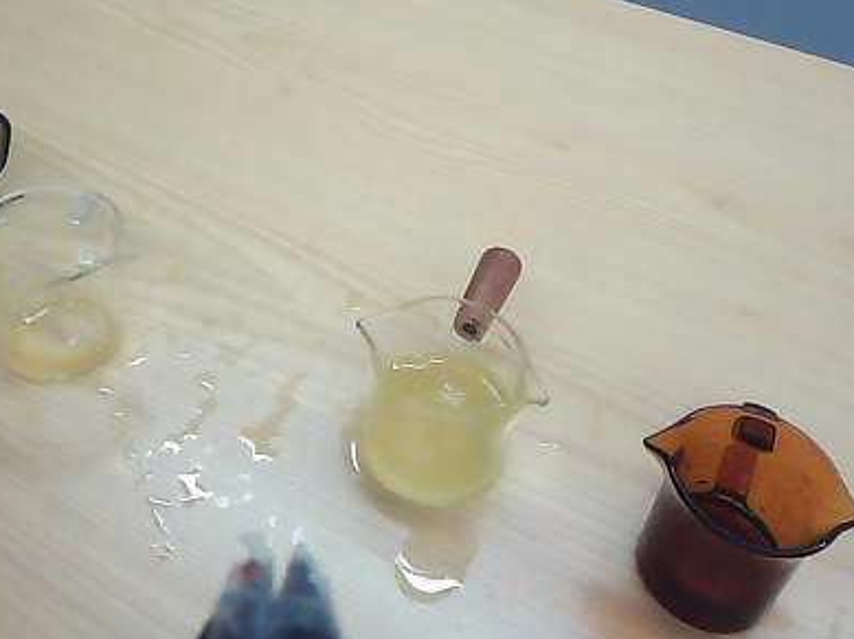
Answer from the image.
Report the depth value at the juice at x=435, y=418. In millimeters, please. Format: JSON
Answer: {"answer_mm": 382}
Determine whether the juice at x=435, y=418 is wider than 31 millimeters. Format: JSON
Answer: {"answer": true}
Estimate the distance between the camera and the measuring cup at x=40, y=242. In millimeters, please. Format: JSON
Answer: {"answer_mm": 484}
